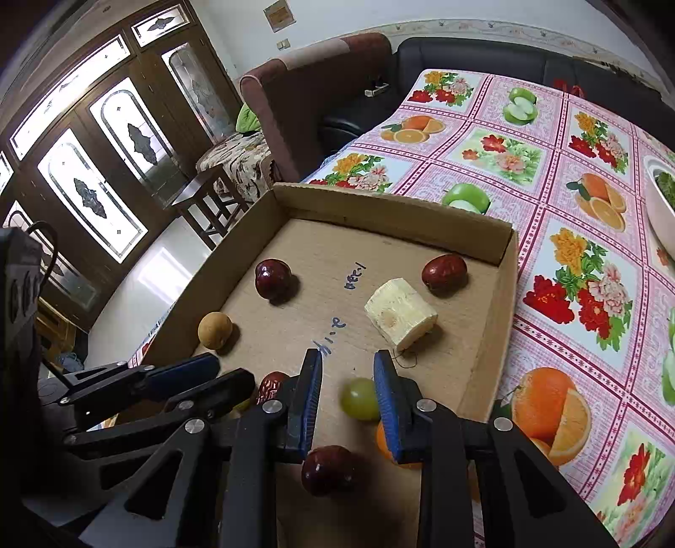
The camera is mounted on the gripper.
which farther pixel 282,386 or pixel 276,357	pixel 276,357
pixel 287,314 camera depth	181 millimetres
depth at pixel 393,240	194 millimetres
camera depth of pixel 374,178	251 millimetres
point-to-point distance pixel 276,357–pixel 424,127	320 millimetres
